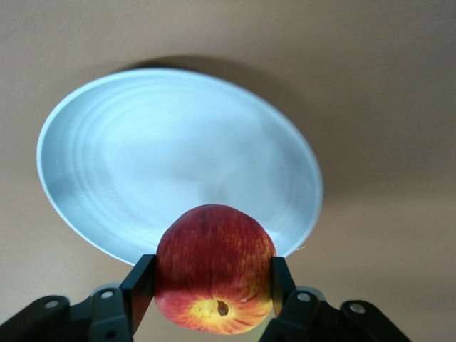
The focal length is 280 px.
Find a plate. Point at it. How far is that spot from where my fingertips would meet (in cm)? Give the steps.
Where the fingertips would meet: pixel (212, 278), depth ≈ 16.4 cm
Plate: pixel (143, 146), depth ≈ 19.8 cm
Forward = object depth - fingertip depth = 19.8 - 16.4 = 3.4 cm
Right of the fingertips ≈ -5.2 cm
Down from the fingertips ≈ -8.2 cm
Distance = √(forward² + right² + down²) = √(3.4² + (-5.2)² + (-8.2)²) = 10.3 cm
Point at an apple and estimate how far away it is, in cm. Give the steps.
Location: (216, 252)
Edges: (156, 265), (270, 272)
Size in the image = √((270 - 156)² + (272 - 265)²) = 114 px
Real size ≈ 6.0 cm
Depth = focal length × real size / size in the image = 280 × 6.0 / 114 = 14.7 cm
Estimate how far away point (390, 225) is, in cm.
23.7
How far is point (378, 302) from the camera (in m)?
0.32
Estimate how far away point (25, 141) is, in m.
0.21
